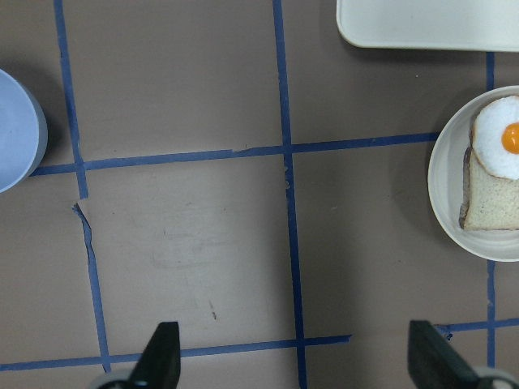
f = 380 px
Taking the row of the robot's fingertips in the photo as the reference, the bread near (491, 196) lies above it.
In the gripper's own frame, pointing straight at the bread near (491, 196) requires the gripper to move up.
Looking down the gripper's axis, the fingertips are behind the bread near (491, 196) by 27.9 centimeters.
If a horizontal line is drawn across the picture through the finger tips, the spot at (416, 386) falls below it.
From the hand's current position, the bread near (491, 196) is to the right.
